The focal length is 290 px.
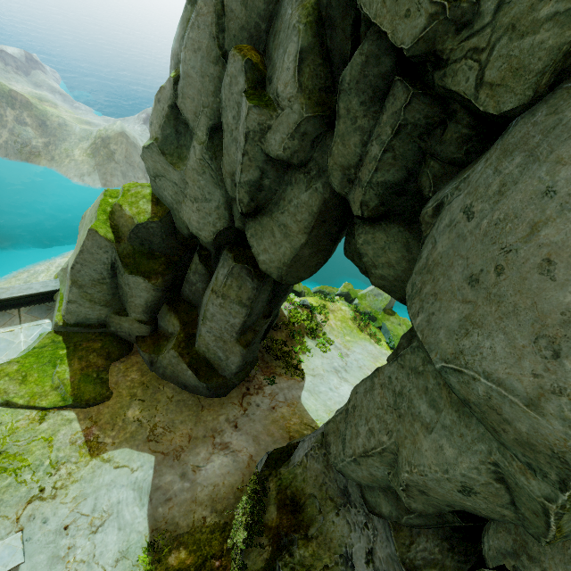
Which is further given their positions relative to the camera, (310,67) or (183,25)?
(183,25)

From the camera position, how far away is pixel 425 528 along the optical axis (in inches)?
189

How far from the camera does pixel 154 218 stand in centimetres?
1138

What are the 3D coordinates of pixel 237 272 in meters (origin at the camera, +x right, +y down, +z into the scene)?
(-1.71, -0.46, 10.26)

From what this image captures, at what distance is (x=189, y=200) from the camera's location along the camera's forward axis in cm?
952

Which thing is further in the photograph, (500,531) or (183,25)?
(183,25)

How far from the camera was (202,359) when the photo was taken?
1243 centimetres

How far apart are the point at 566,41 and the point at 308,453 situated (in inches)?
330

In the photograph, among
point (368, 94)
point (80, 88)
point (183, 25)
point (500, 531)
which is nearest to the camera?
point (500, 531)

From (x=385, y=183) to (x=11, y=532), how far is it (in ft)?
45.6

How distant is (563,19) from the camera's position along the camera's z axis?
7.48ft

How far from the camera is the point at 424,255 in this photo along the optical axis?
12.3ft

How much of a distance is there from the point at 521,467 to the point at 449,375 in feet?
2.84

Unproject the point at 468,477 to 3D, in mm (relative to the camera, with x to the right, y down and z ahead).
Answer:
(1851, 1941, 2883)

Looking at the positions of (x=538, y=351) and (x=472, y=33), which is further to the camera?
(x=472, y=33)

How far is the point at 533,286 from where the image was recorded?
2123 millimetres

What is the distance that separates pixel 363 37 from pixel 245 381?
1310 cm

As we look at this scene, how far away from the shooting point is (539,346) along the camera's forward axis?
204 cm

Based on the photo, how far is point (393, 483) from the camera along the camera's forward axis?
449cm

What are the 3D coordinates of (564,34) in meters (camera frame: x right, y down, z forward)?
(2.24, -2.02, 2.29)

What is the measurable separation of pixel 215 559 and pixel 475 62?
1191cm

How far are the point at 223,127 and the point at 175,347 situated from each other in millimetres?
8917

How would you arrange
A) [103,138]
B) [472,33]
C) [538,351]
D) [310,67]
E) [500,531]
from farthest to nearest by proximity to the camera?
[103,138] > [310,67] > [500,531] > [472,33] > [538,351]
